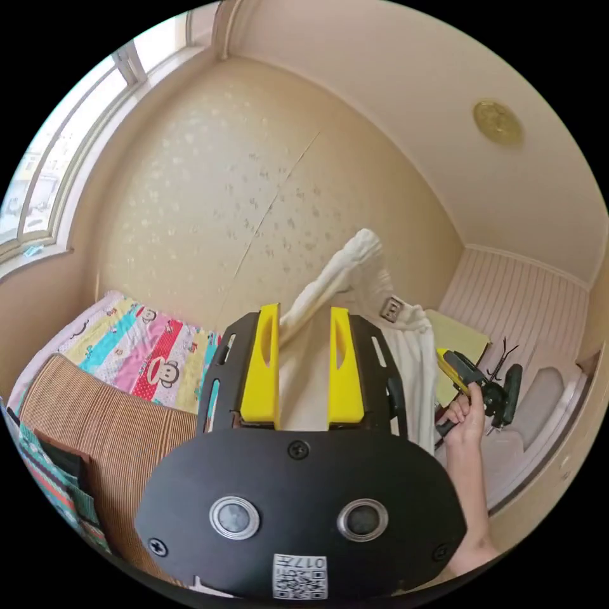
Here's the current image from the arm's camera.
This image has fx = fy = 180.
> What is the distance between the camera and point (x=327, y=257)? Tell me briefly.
The distance from the camera to point (x=327, y=257) is 5.5 ft.
